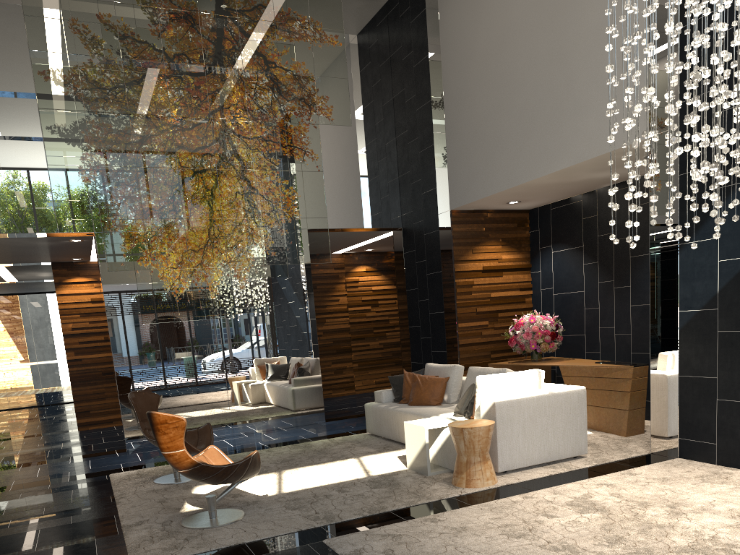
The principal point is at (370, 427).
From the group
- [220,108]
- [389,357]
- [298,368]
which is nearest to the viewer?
[220,108]

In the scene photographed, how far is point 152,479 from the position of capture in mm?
6435

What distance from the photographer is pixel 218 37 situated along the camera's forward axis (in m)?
7.23

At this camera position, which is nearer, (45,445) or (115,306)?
(115,306)

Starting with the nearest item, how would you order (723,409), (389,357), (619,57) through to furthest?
(723,409)
(619,57)
(389,357)

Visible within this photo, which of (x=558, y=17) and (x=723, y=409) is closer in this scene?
(x=723, y=409)

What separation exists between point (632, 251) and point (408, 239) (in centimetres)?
334

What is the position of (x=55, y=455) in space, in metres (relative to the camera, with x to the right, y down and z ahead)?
(-4.24, 0.38, 8.40)

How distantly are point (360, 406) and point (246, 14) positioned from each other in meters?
5.83

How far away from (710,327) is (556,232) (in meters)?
3.71

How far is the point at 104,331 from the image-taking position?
1058 centimetres

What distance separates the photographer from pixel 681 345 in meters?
5.39

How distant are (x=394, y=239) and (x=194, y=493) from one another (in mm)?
5720

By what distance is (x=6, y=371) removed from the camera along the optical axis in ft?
50.6

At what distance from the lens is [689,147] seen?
4.17 metres

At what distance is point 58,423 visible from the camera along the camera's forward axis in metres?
12.0

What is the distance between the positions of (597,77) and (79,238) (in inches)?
250

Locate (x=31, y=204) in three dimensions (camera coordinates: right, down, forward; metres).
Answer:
(-4.04, -2.66, 7.43)

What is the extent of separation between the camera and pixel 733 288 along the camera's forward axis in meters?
4.89

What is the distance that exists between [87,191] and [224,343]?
2.51 meters

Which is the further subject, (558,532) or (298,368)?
(298,368)

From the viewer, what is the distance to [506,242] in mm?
8685

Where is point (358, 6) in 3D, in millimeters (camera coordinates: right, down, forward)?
(-158, -5957, 8816)
